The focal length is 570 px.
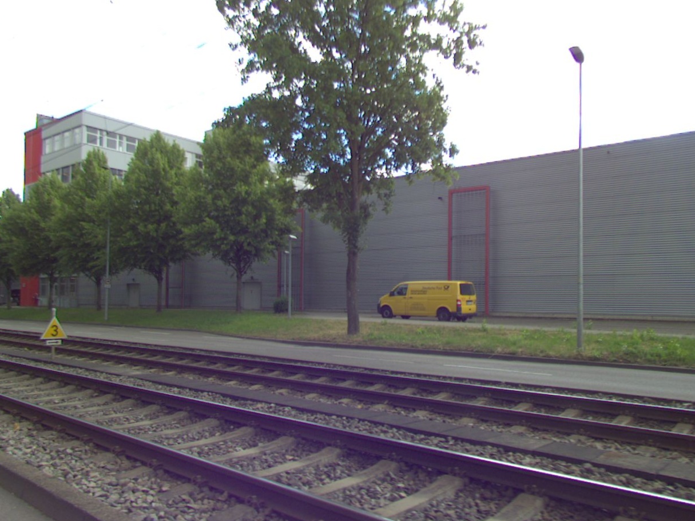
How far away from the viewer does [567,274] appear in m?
30.8

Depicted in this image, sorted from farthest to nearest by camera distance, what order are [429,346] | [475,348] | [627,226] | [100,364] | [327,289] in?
[327,289]
[627,226]
[429,346]
[475,348]
[100,364]

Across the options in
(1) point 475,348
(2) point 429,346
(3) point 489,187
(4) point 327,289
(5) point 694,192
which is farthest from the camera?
(4) point 327,289

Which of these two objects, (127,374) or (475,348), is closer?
(127,374)

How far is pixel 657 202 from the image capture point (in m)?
28.3

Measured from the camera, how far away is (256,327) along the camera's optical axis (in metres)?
28.4

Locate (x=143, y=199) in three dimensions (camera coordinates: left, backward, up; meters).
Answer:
(14.44, -41.16, 4.19)

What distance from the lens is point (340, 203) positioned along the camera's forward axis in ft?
74.0

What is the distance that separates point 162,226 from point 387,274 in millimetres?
16922

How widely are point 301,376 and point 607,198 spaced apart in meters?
24.5

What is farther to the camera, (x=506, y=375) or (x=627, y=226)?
(x=627, y=226)

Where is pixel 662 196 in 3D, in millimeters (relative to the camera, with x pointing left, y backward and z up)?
(-15695, -28139, 3081)

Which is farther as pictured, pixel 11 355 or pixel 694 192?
pixel 694 192

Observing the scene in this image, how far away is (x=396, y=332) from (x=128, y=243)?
25.9m

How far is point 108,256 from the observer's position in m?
42.1

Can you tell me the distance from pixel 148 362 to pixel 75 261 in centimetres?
3743

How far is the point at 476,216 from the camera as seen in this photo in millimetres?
34596

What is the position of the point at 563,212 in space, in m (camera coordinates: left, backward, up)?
(-11.92, -31.18, 2.56)

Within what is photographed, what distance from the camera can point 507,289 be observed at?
3301 cm

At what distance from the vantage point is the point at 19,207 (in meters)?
62.4

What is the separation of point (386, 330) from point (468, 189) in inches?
587

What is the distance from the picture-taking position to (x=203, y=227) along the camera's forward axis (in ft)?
112

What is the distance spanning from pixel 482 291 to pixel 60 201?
3637 centimetres
